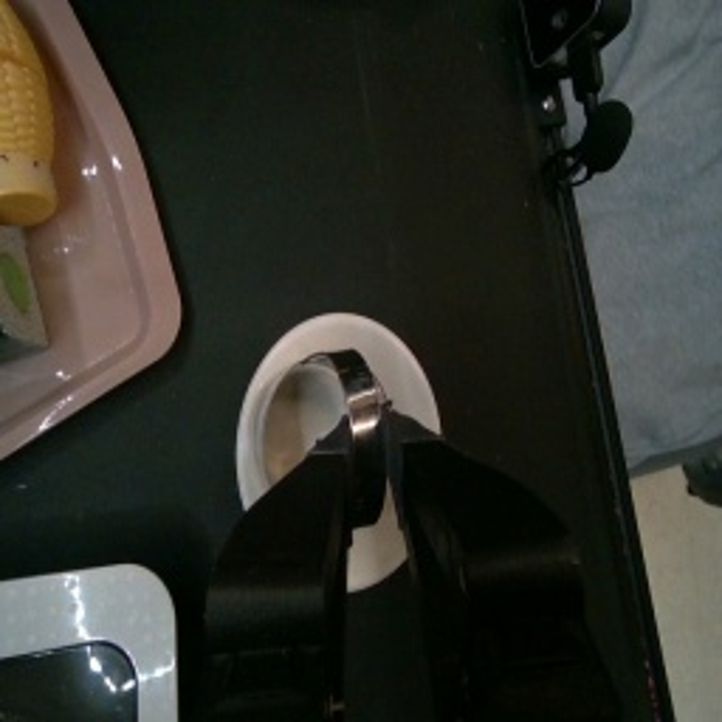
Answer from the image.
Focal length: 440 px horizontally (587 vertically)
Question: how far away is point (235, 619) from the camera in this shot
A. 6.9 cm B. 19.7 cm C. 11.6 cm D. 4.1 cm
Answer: A.

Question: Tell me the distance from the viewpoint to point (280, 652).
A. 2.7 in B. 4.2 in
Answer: A.

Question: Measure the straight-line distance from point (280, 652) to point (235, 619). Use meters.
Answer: 0.008 m

